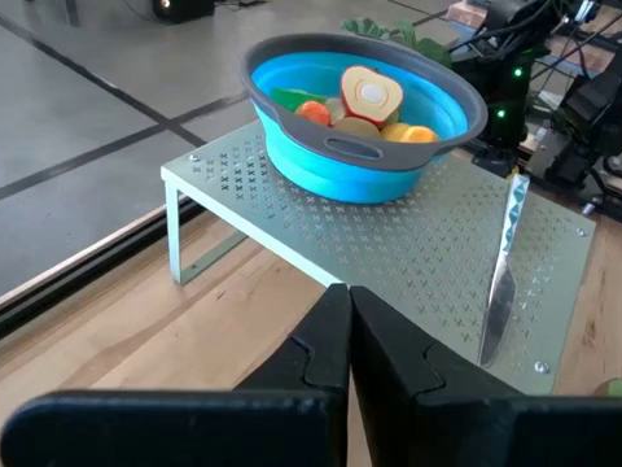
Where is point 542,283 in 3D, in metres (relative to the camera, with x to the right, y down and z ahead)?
(0.174, 0.038, 0.315)

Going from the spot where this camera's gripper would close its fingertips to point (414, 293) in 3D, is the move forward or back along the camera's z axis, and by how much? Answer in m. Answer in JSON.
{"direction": "forward", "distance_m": 0.176}

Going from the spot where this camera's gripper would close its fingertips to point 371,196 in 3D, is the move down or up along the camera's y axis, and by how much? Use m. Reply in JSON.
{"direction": "up", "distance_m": 0.049}

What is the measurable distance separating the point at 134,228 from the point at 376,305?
439 mm

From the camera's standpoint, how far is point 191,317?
41.8 cm

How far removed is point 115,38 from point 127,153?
1438 mm

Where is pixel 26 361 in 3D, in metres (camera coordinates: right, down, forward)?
(-0.247, 0.111, 0.357)

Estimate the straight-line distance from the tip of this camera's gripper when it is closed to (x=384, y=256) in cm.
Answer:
20.2

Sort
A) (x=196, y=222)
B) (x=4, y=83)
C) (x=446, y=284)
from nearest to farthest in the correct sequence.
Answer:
(x=446, y=284)
(x=196, y=222)
(x=4, y=83)

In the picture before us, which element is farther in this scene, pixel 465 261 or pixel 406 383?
pixel 465 261

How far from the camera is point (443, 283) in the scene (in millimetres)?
297

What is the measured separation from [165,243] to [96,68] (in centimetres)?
258.8

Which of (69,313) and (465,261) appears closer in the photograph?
(465,261)

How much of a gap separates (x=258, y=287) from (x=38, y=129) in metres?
2.089

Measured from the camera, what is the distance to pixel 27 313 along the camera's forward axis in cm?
38.1

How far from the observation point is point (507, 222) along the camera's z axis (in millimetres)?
349

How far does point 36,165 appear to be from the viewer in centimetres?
182.7

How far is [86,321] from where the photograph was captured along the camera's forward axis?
1.297 feet

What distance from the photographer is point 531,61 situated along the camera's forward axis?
55.2 centimetres

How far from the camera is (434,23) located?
3905 millimetres

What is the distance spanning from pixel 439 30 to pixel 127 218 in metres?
3.317

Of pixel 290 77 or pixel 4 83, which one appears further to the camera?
pixel 4 83

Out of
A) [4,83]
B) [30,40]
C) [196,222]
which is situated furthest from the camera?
[30,40]

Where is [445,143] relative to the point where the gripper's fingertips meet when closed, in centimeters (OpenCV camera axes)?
(7.9, -7.9, 16.8)

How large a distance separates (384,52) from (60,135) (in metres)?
2.073

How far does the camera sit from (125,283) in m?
0.433

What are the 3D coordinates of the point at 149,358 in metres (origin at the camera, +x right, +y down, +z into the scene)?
(-0.148, 0.114, 0.380)
